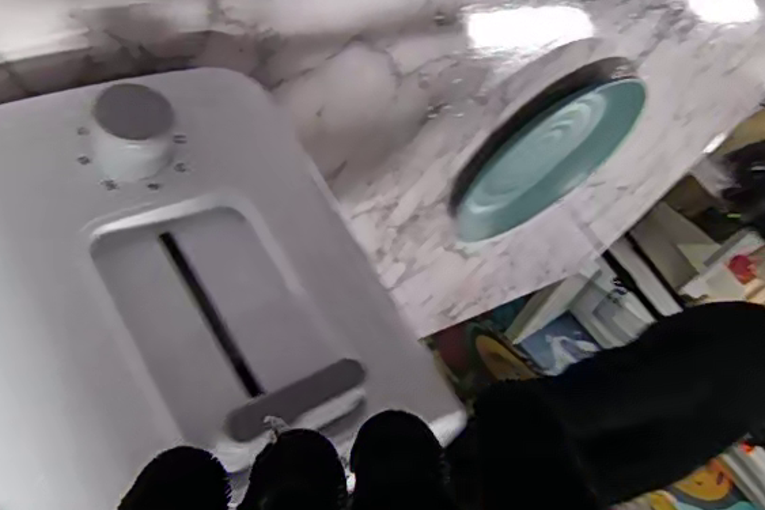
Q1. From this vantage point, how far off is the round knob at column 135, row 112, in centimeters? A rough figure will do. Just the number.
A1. 22

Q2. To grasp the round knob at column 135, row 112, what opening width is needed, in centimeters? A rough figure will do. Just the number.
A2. 2

